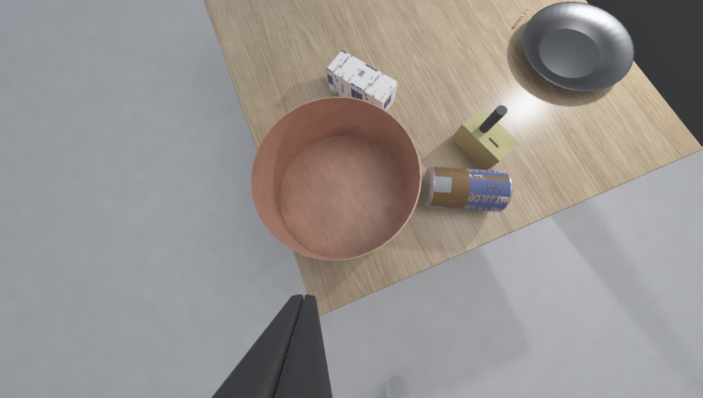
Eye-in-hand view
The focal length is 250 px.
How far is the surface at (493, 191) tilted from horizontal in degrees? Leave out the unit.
16

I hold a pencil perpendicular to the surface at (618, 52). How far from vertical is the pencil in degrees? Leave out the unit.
30

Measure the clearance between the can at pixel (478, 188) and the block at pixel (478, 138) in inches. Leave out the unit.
0.5

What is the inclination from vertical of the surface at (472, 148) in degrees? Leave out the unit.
0

